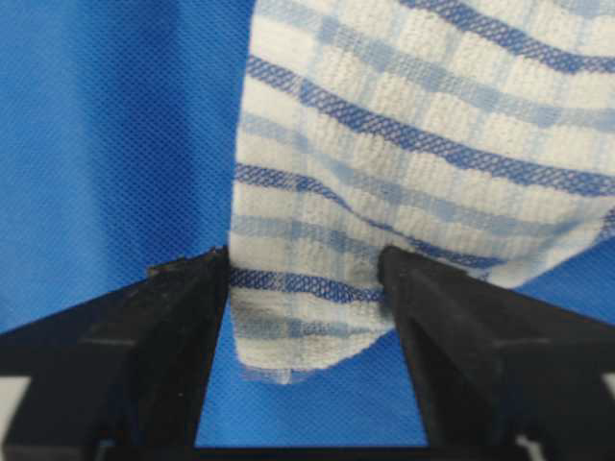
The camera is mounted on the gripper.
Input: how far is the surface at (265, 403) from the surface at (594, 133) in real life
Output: ~4.3 inches
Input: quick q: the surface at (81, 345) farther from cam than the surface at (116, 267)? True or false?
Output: false
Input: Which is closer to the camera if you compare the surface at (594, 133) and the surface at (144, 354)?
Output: the surface at (144, 354)
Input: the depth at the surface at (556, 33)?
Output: ~5.7 inches
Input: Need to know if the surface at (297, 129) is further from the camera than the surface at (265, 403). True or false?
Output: false
